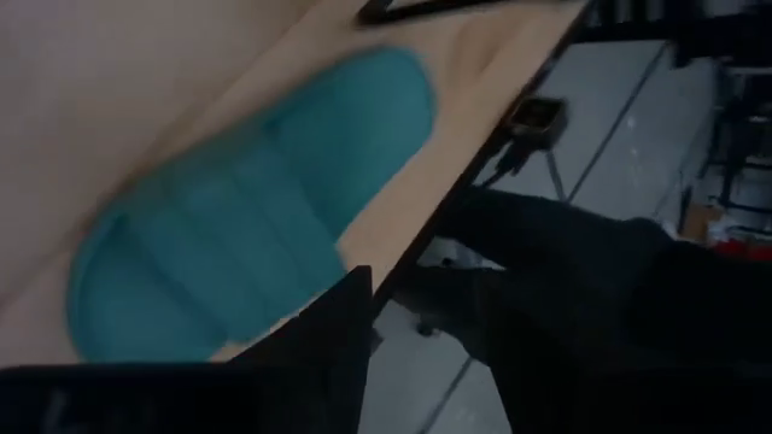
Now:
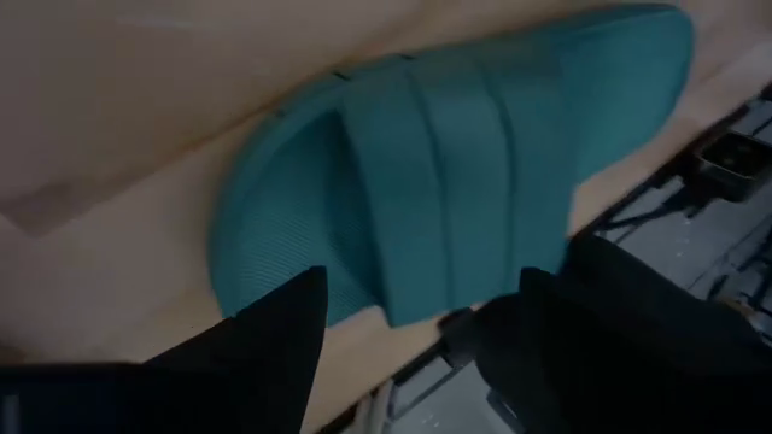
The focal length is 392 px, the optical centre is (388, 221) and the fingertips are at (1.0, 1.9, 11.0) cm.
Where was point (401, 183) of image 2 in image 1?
[185, 250]
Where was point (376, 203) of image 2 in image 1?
[173, 269]
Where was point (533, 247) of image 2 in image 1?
[314, 261]
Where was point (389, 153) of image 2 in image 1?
[166, 233]
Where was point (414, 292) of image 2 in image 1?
[240, 318]
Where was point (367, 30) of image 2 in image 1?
[140, 150]
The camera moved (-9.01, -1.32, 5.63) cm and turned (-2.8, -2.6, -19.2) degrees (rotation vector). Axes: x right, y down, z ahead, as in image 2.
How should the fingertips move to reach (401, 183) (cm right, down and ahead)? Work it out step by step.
Match in image 1: (185, 250)
Lens distortion: small
Without the rotation = (185, 250) rotated by (2.8, 2.6, 19.2) degrees = (211, 167)
Shift in x = 211 − 401 = -190 px
Pixels from centre = 211 − 388 = -177 px
Depth = (focal length × move right − pixels from centre × move ahead) / shift = (392 × (-9.01) − (-177) × 5.63) / (-190) = (-3531.92 − (-996.51)) / (-190) = -2535.41 / (-190) = 13.3 cm
Right of the camera = (x − centre x) × depth / focal length = (401 − 388) × 13.3 / 392 = 0.4 cm
Down from the camera = (y − centre y) × depth / focal length = (183 − 221) × 13.3 / 392 = -1.3 cm
From the fingertips = (right, down, depth) − fingertips = (0.4, -1.3, 13.3) − (1.0, 1.9, 11.0) = (-0.6, -3.2, 2.3) cm
Would the fingertips close on that exact spot? no
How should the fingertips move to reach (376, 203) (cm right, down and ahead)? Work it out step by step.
Match in image 1: (173, 269)
Lens distortion: small
Without the rotation = (173, 269) rotated by (2.8, 2.6, 19.2) degrees = (195, 181)
Shift in x = 195 − 376 = -181 px
Pixels from centre = 195 − 388 = -193 px
Depth = (focal length × move right − pixels from centre × move ahead) / shift = (392 × (-9.01) − (-193) × 5.63) / (-181) = (-3531.92 − (-1086.59)) / (-181) = -2445.33 / (-181) = 13.5 cm
Right of the camera = (x − centre x) × depth / focal length = (376 − 388) × 13.5 / 392 = -0.4 cm
Down from the camera = (y − centre y) × depth / focal length = (203 − 221) × 13.5 / 392 = -0.6 cm
From the fingertips = (right, down, depth) − fingertips = (-0.4, -0.6, 13.5) − (1.0, 1.9, 11.0) = (-1.4, -2.5, 2.5) cm
Would the fingertips close on that exact spot? no
